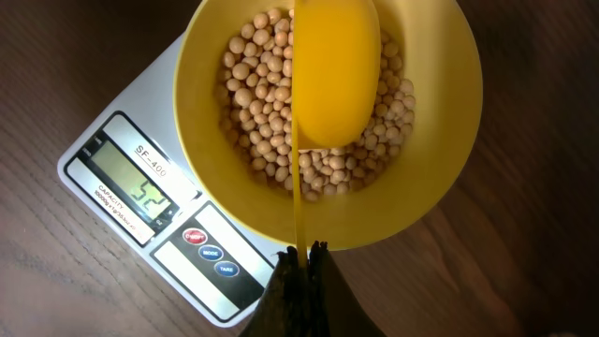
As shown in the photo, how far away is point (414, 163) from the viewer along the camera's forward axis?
0.477ft

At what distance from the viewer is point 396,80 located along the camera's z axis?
15.0 centimetres

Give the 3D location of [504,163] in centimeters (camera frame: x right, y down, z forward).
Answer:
(14.5, -0.2, 21.1)

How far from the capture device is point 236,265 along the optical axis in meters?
0.19

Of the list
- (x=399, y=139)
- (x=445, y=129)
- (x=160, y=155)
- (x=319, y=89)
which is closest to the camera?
(x=319, y=89)

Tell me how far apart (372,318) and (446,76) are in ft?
0.59

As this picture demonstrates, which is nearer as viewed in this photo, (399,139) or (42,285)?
(399,139)

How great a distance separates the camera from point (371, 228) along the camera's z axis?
5.22 inches

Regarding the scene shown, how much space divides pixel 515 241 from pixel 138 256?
0.27 m

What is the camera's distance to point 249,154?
0.15 meters

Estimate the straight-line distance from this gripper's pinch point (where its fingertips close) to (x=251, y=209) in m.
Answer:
0.04

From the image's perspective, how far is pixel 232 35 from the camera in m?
0.13

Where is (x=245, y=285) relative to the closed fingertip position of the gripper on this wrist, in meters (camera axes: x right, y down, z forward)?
(-0.032, 0.041, 0.099)

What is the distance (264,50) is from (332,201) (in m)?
0.08

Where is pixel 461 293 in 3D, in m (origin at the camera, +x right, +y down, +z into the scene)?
(0.123, 0.094, 0.223)

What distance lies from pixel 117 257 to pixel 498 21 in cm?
30.0

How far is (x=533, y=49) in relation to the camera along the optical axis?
200 mm

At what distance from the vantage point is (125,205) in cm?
18.5

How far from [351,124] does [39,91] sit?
0.20 m

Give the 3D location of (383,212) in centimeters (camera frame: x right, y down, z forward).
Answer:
(4.0, 2.1, 13.9)

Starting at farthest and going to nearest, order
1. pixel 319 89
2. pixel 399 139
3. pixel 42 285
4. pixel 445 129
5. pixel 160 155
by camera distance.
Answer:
1. pixel 42 285
2. pixel 160 155
3. pixel 399 139
4. pixel 445 129
5. pixel 319 89

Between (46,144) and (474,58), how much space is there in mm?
243

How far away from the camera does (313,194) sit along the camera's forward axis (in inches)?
6.13

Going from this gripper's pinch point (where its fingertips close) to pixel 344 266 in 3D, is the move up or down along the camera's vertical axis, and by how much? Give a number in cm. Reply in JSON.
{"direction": "down", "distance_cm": 3.6}

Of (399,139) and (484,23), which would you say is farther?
(484,23)

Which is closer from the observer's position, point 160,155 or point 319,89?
point 319,89

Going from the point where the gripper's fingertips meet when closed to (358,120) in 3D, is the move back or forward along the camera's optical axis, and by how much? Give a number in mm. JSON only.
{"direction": "forward", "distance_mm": 22}
